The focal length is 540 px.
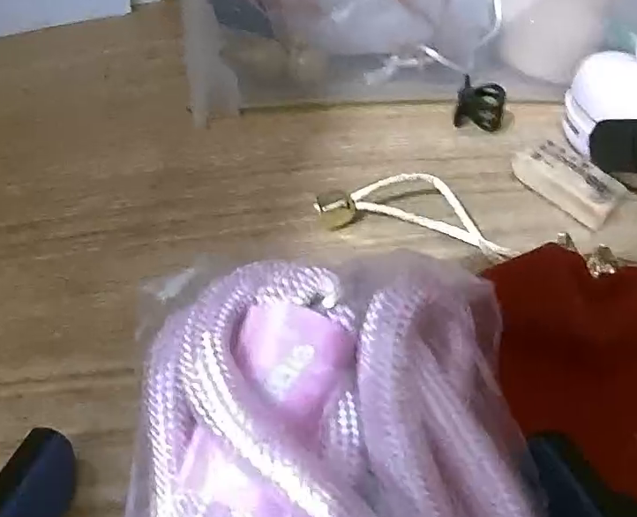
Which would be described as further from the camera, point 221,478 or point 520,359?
point 520,359

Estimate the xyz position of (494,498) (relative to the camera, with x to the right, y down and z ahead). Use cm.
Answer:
(3.1, 4.1, 8.3)

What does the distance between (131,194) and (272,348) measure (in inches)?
3.94

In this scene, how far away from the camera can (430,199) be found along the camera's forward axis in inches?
7.01

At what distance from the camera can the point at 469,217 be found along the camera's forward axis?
6.81 inches

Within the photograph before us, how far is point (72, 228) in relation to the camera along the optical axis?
0.527ft

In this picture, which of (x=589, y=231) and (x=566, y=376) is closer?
(x=566, y=376)

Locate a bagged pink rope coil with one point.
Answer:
(326, 505)

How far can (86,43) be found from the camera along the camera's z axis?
25.0 centimetres

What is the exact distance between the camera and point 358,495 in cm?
8.1

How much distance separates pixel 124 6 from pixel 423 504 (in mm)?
296

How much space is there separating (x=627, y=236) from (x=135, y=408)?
16.9 centimetres

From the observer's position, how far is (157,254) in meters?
0.15

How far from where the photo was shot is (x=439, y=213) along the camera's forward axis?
173 millimetres

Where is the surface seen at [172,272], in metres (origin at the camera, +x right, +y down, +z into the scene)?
(-0.042, 0.004, 0.151)

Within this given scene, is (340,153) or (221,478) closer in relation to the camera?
(221,478)

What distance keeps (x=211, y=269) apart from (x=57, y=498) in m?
0.08

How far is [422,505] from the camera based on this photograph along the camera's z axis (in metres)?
0.08
